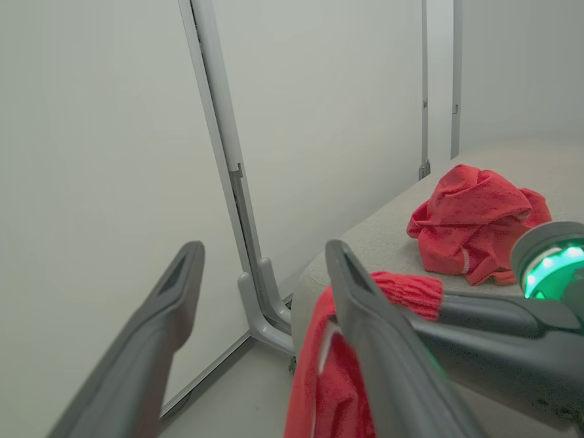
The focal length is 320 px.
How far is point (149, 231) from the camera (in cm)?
60.8
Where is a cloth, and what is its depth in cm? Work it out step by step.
Position in the image: (467, 225)
Opposite edges: (453, 274), (501, 177)
Apparent size = sqrt((501 - 453)^2 + (274 - 177)^2) = 108 px
True size: about 13.9 cm
Depth = focal length * true size / apparent size = 320 * 13.9 / 108 = 41.2 cm
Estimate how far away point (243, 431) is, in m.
0.675
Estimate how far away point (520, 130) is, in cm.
126.0
